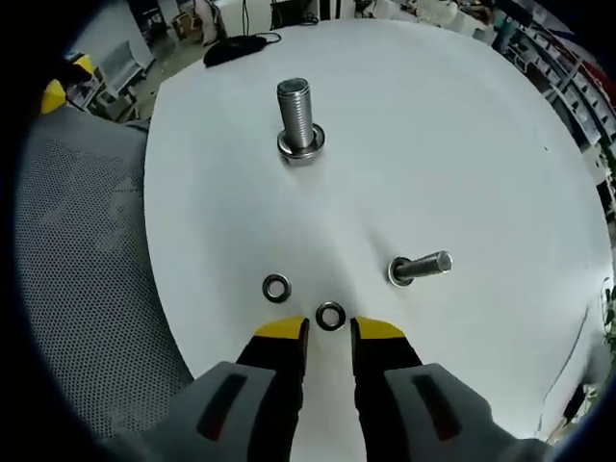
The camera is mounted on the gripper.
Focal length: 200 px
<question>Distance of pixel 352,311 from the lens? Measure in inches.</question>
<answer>approximately 4.9 in</answer>
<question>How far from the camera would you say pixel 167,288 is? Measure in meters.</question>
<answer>approximately 0.130 m</answer>
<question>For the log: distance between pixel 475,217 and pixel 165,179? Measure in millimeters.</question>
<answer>approximately 298 mm</answer>
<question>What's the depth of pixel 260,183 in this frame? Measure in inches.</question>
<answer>approximately 6.0 in</answer>
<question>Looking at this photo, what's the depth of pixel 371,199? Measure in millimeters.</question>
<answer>approximately 145 mm</answer>
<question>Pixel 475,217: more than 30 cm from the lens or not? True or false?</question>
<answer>false</answer>
